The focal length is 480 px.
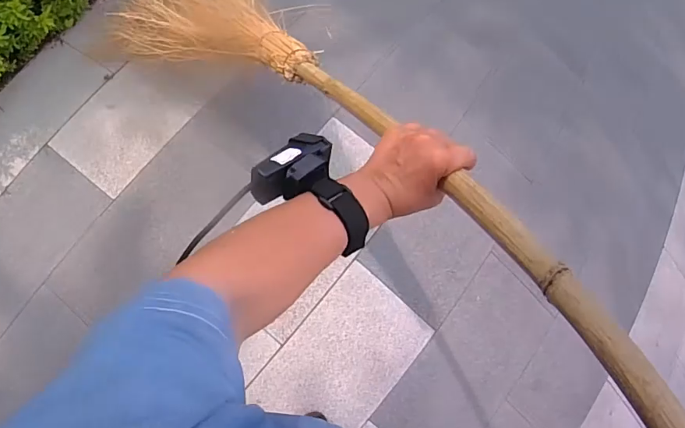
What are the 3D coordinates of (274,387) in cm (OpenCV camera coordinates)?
(-16.9, 44.8, 118.1)

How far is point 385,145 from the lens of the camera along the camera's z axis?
42.8 centimetres

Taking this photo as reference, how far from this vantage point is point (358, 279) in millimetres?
1319

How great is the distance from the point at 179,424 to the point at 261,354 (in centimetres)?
111.1

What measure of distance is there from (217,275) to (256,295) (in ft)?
0.098

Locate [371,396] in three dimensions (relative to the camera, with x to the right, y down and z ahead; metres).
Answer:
(0.093, 0.489, 1.251)

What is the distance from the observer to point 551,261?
0.305 metres

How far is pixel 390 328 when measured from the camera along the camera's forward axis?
1.316 metres

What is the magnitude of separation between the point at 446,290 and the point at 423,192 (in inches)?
40.47

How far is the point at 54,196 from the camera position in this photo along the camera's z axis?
1209 mm

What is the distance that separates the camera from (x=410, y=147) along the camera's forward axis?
0.405 m

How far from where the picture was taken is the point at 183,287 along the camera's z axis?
267 millimetres

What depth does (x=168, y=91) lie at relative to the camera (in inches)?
54.21

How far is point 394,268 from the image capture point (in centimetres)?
135.0

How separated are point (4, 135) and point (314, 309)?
3.634 feet

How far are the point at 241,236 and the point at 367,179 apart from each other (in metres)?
0.137

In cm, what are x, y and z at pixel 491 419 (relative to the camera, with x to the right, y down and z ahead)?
(48.4, 58.7, 132.5)
